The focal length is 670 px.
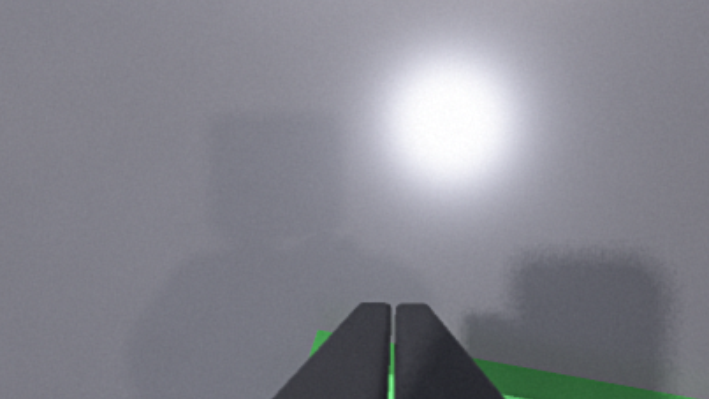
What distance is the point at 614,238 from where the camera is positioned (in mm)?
264

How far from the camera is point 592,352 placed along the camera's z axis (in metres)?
0.28

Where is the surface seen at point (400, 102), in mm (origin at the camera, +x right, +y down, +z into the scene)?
(18, -38, 257)

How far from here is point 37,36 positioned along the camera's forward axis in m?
0.26

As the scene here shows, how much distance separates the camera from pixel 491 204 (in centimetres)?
26.5

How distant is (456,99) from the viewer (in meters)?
0.26

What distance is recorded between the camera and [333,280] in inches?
11.05

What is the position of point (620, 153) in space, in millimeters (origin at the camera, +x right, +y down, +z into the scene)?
(105, -18, 254)

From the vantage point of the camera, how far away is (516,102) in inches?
9.95

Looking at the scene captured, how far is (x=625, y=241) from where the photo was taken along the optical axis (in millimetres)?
264

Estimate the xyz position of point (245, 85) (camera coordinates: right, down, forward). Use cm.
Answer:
(-4.2, -4.4, 26.2)

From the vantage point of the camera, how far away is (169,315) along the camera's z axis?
0.959 feet
